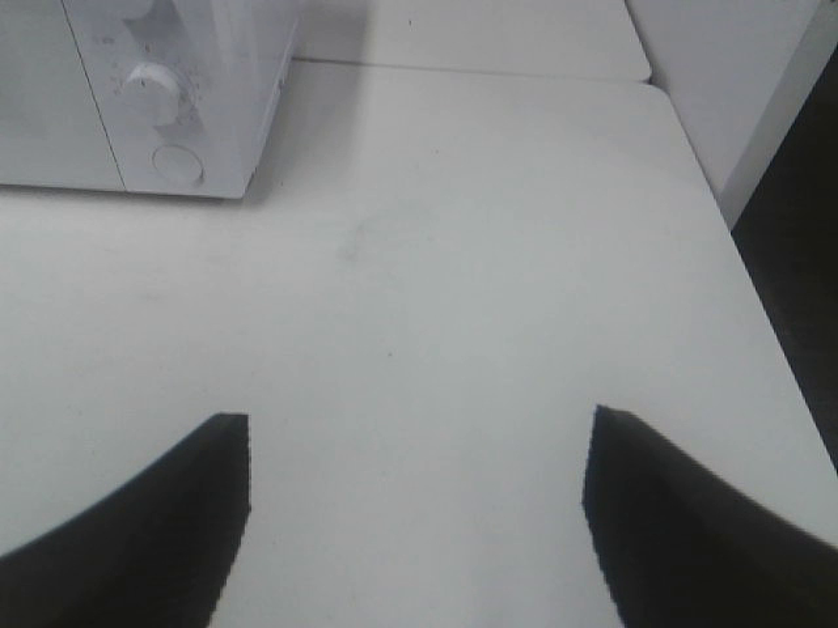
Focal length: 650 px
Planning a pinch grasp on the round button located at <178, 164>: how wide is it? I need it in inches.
1.4
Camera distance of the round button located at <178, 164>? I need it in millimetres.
498
